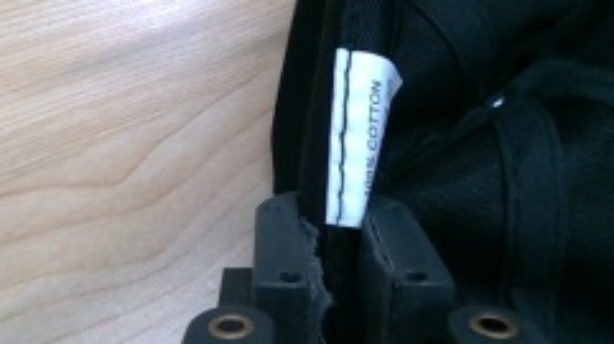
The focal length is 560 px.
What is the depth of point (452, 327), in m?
0.071
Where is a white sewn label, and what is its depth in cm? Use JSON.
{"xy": [357, 133], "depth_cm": 9.0}
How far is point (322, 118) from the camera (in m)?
0.091
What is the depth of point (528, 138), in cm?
14.3
